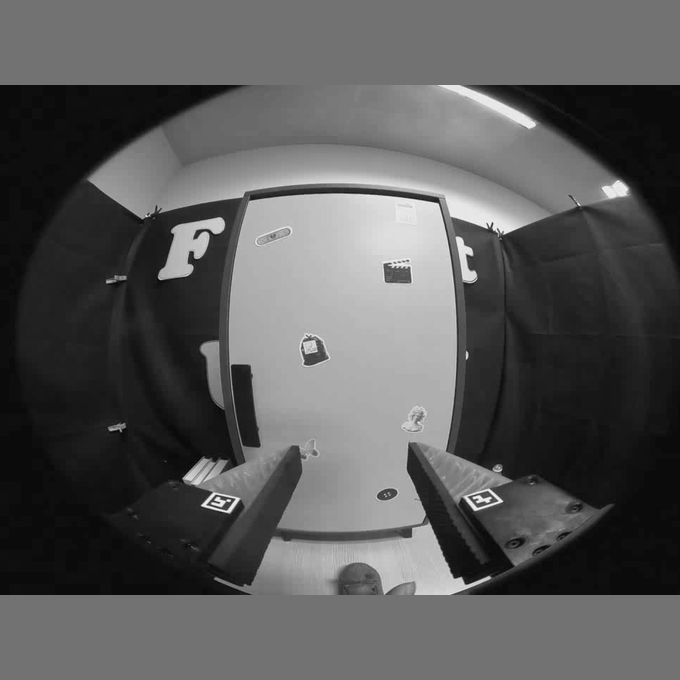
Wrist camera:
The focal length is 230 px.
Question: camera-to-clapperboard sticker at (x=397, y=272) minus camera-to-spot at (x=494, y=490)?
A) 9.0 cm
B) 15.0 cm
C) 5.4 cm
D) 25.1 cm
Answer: D

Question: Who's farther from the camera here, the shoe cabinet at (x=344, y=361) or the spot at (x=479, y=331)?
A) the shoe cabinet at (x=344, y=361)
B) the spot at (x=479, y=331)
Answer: B

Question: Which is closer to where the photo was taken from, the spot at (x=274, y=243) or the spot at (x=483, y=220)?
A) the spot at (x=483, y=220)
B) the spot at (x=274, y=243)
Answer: B

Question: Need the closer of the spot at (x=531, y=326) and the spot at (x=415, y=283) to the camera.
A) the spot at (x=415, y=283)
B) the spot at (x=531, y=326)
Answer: A

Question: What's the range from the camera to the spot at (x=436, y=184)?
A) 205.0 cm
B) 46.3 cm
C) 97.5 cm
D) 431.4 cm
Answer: C

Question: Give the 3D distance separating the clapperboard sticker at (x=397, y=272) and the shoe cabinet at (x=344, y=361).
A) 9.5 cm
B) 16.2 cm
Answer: B

